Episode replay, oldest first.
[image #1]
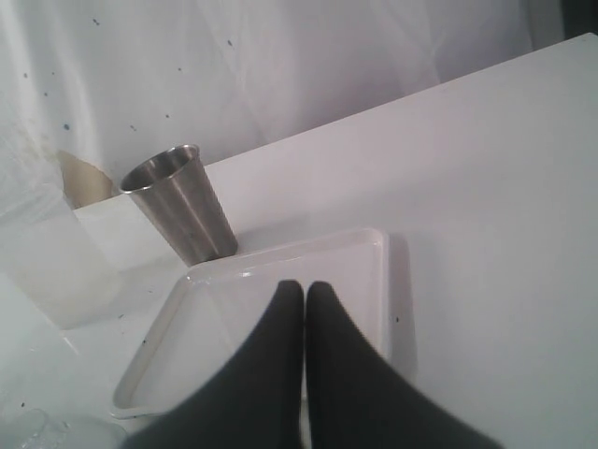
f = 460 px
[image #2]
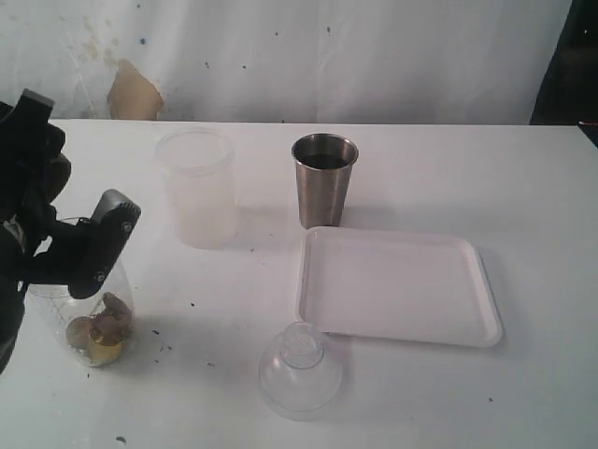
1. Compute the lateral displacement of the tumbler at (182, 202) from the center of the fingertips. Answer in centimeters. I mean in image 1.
Left 11 cm.
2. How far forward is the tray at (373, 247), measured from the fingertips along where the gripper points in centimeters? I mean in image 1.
28 cm.
